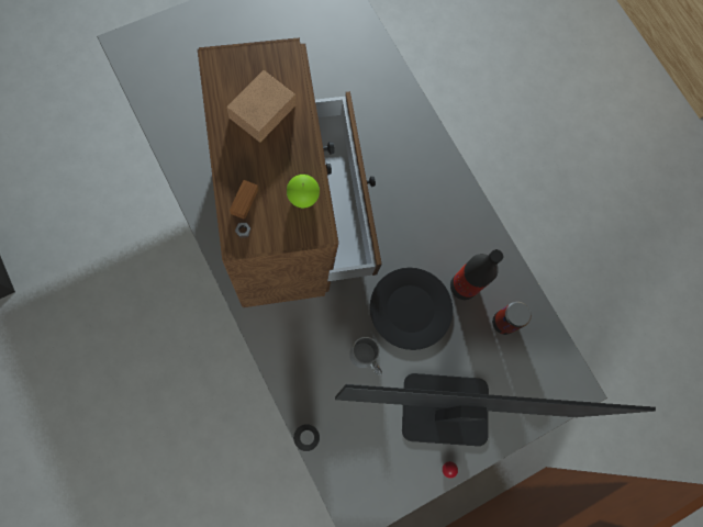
**Depth reading at the spot at (348, 110)?
A: 1.6 m
B: 3.0 m
C: 0.9 m
D: 5.6 m**
A

**depth from camera for the monitor at (471, 432)
A: 5.3 m
B: 1.6 m
C: 0.9 m
D: 3.0 m**
B

**Estimate the camera's range to the spot at (447, 324).
A: 1.2 m
B: 0.8 m
C: 1.7 m**
C

**How far away does the mug at (366, 354) sit from the point where this was shot?
A: 1.7 m
B: 1.0 m
C: 2.7 m
D: 4.4 m**
A

**Work out which of the plate at (411, 309) and the block at (244, 199) is closer to the camera.
A: the block
B: the plate**
A

**Work out how far the spot at (103, 92) is from the camera's viewpoint.
A: 3.9 m
B: 5.8 m
C: 2.7 m**
C

**From where the camera sits, does the spot at (531, 350) lie nearer than the spot at (174, 342)?
A: No
B: Yes**
B

**Less than 1 m from the camera: is that where the spot at (328, 112) is?
A: No
B: Yes**
A

